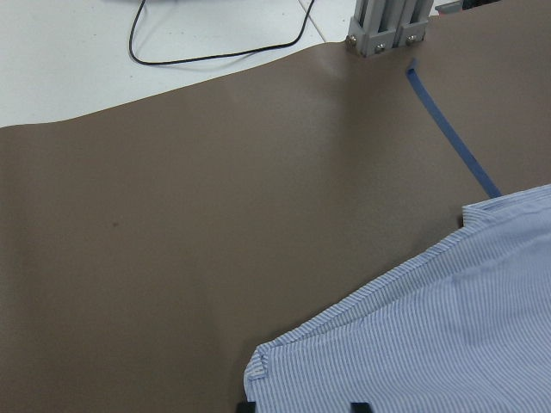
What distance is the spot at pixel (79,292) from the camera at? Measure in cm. 27.3 cm.
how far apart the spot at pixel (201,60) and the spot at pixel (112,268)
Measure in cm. 34.3 cm.
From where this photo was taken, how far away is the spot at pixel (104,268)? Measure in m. 0.281 m.
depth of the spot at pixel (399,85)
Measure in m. 0.357 m.
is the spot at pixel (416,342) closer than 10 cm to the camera Nope.
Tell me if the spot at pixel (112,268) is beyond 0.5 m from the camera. Nope.
